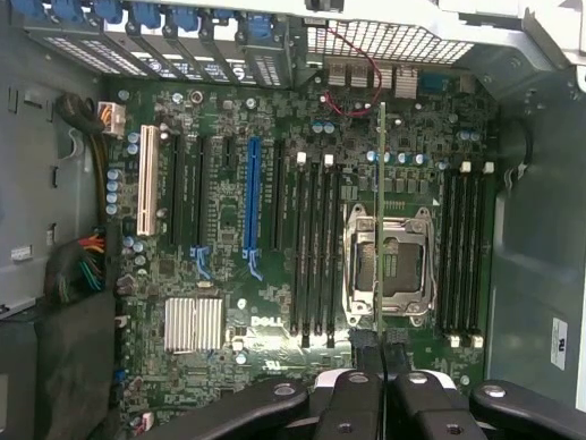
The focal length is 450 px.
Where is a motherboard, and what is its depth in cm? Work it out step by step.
Pixel: (255, 200)
Edges: (122, 250), (491, 240)
Size in the image = √((491 − 122)² + (250 − 240)²) = 369 px
True size ≈ 30.5 cm
Distance = focal length × true size / size in the image = 450 × 30.5 / 369 = 37.2 cm
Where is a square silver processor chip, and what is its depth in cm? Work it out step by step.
Pixel: (193, 319)
Edges: (166, 325), (221, 325)
Size in the image = 221 − 166 = 55 px
True size ≈ 4.4 cm
Distance = focal length × true size / size in the image = 450 × 4.4 / 55 = 36.0 cm
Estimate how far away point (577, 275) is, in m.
0.265
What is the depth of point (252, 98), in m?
0.366
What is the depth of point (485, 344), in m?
0.392
